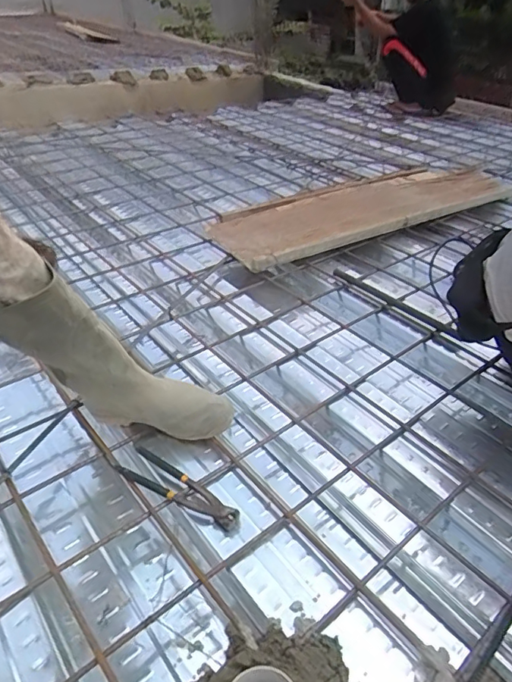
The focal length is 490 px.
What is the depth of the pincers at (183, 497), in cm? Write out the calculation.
Edge pixels: (120, 465), (228, 532)
True size: about 20.7 cm
Apparent size = sqrt((228 - 120)^2 + (532 - 465)^2) = 127 px
Depth = focal length * true size / apparent size = 490 * 20.7 / 127 = 79.9 cm
